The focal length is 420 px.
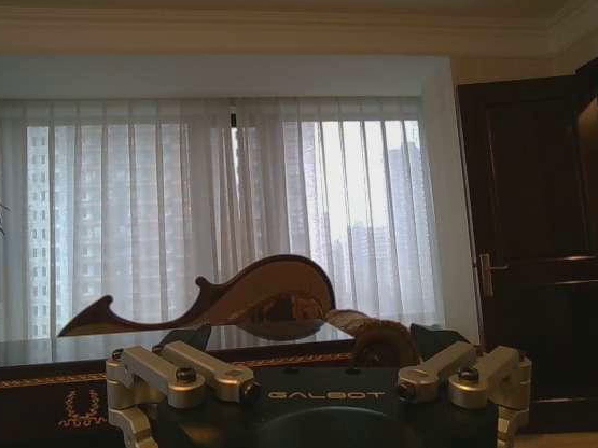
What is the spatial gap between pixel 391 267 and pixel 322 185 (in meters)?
0.845

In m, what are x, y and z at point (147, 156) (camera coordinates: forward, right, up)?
(3.146, -1.139, 0.504)

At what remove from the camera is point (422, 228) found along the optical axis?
3.426 m

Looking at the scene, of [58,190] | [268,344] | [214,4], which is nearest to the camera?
[268,344]

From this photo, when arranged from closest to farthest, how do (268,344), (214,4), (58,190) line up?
(268,344) < (214,4) < (58,190)

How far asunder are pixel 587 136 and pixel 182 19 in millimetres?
2373

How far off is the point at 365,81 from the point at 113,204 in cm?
200.8

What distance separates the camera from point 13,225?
9.681ft

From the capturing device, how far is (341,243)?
331.0 centimetres

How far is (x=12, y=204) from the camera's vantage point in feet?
9.736

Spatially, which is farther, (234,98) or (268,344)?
(234,98)

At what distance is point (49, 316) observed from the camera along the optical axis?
9.523 ft

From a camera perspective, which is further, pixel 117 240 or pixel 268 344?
pixel 117 240

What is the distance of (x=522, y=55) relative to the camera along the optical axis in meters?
2.688

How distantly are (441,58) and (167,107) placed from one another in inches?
77.69

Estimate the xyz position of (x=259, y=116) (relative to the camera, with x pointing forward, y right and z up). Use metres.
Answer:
(3.351, -0.317, 0.847)

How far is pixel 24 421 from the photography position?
0.831 metres

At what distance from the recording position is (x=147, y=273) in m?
3.042

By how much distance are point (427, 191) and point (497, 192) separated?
3.462ft

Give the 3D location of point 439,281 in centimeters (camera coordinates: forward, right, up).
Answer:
(339.7, 112.4, -46.5)

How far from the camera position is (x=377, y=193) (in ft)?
11.164

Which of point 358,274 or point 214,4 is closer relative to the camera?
point 214,4

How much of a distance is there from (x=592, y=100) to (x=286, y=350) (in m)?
2.468
